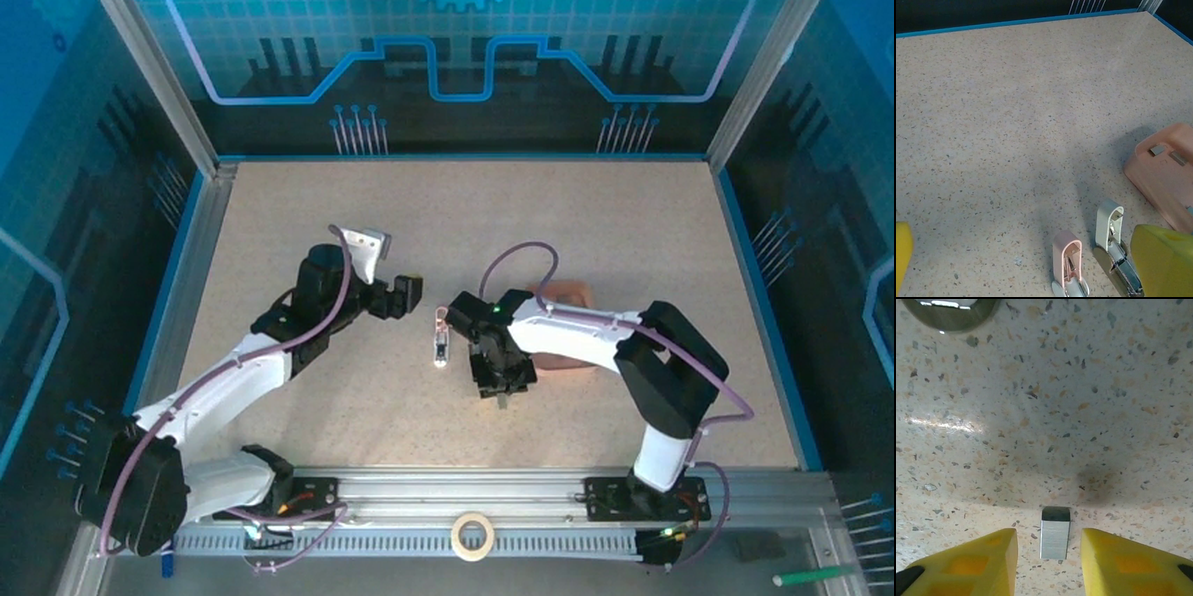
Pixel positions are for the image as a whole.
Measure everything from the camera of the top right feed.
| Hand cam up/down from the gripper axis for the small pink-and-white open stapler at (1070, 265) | down |
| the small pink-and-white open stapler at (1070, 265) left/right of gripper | right |
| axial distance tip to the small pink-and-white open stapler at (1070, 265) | 0.085 meters |
